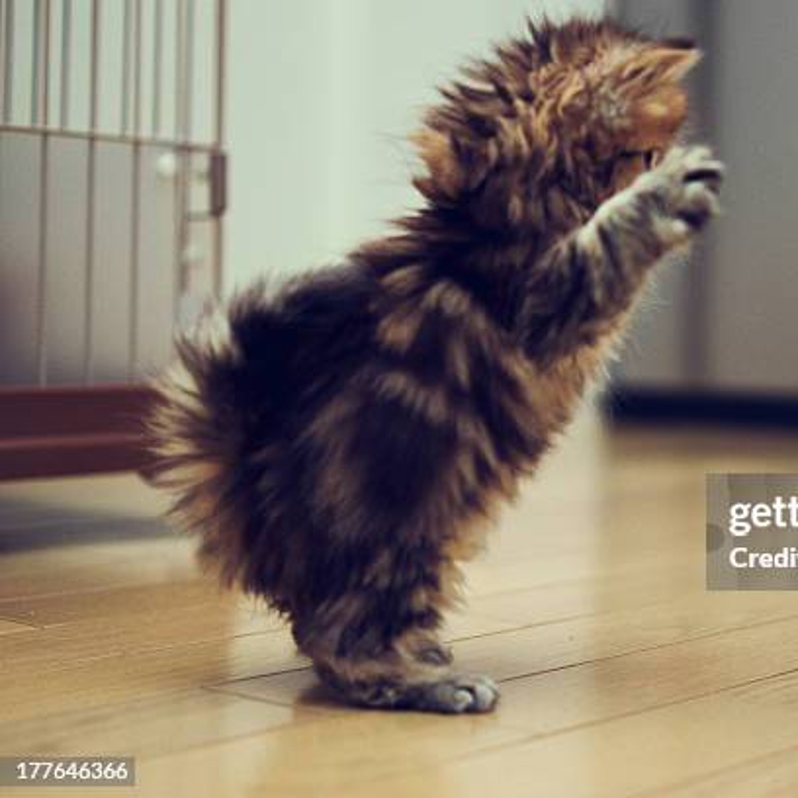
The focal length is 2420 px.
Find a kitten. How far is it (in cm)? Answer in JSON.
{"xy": [431, 354], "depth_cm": 71.4}
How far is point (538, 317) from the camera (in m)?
0.701
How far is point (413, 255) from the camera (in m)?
0.728
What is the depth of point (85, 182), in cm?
105.3
